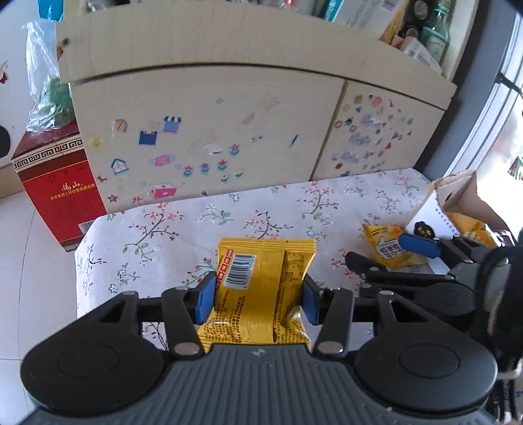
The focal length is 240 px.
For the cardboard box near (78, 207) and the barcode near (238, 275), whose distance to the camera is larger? The cardboard box.
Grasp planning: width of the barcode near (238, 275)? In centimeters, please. Approximately 1.3 centimeters.
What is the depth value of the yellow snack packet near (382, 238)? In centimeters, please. Approximately 24.8 centimeters.
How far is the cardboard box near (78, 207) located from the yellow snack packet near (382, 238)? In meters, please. Approximately 0.532 meters.
